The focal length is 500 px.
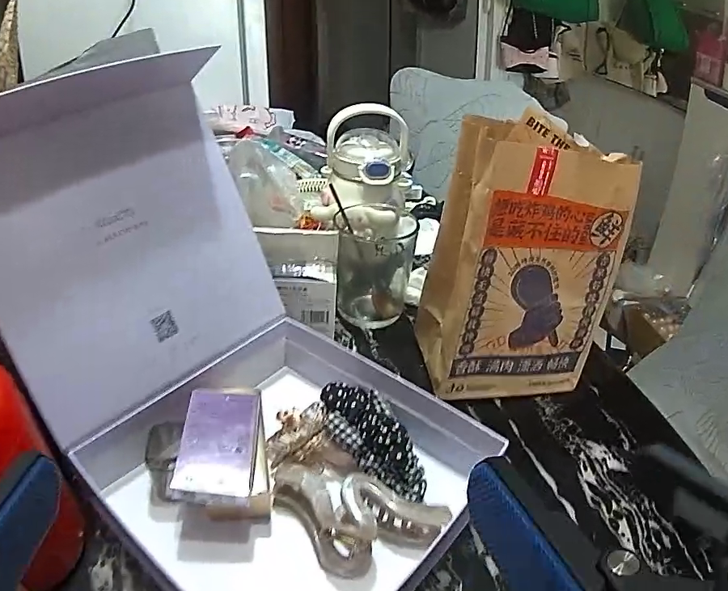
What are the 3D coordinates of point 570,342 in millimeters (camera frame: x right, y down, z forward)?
(193, 41, 431)

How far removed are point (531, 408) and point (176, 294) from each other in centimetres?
33.3

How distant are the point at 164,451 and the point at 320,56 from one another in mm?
3846

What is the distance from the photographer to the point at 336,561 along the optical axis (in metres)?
0.291

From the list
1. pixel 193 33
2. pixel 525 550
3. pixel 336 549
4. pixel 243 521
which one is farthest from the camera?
pixel 193 33

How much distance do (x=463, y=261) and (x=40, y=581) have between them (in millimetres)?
387

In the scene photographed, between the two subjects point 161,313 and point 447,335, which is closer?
point 161,313

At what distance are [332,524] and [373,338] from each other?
246mm

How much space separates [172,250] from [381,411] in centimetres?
19.8

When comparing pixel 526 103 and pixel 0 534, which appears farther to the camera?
pixel 526 103

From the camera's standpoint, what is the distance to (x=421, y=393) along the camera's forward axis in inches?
14.66

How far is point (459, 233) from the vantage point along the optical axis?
39.2 cm

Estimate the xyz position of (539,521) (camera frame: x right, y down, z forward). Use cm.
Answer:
(3.6, 4.3, 8.6)

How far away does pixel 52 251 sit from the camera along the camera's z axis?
0.938 ft

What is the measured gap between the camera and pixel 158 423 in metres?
0.345

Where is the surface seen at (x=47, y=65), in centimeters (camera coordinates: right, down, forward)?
(-59.0, -46.5, 74.9)

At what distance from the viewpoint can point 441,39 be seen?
2.168 meters

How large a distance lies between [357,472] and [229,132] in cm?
69.2

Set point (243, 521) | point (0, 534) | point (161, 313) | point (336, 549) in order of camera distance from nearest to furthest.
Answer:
point (0, 534)
point (336, 549)
point (243, 521)
point (161, 313)

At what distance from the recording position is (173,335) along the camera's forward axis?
352 mm

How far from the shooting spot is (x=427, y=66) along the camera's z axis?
2.353m

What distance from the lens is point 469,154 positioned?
36.1 cm

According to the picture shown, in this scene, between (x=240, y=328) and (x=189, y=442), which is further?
(x=240, y=328)
